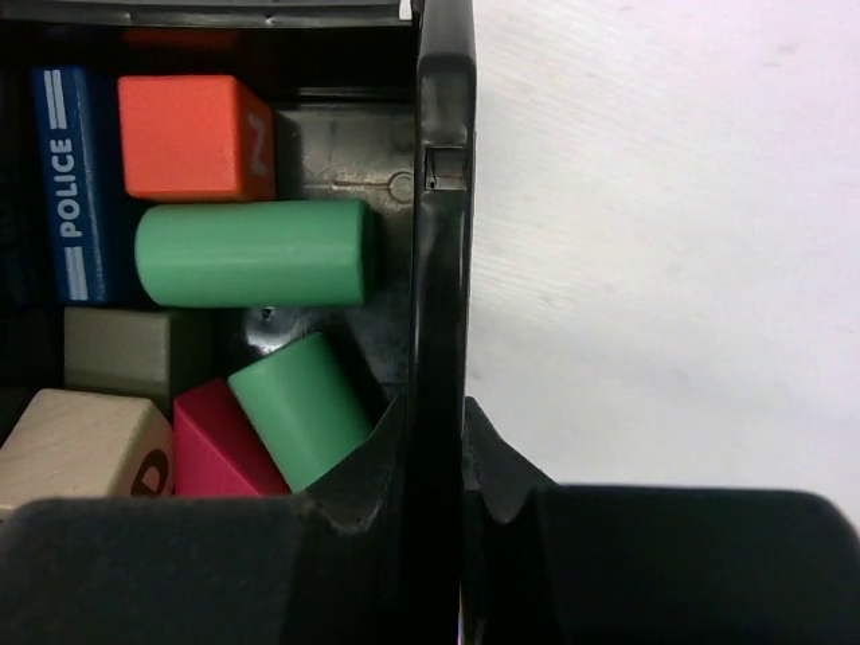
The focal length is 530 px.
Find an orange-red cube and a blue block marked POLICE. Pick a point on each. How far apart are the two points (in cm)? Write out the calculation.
Orange-red cube: pixel (195, 135), depth ~ 16.1 cm
Blue block marked POLICE: pixel (73, 180), depth ~ 16.4 cm
Gap in the image plane ~ 4.2 cm
Depth gap = 16.4 - 16.1 = 0.3 cm
Straight-line distance = sqrt(gap in the image plane**2 + depth gap**2) = sqrt(4.2**2 + 0.3**2) = 4.2 cm
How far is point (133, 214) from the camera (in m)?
0.179
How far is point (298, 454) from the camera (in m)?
0.174
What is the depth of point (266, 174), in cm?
18.2
